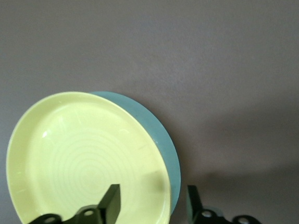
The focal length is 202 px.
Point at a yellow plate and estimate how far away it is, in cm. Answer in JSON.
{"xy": [78, 158], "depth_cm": 22.4}
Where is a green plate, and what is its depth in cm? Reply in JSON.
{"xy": [164, 143], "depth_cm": 20.0}
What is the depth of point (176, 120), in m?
0.20
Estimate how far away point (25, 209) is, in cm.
22.5
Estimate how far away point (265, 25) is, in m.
0.17
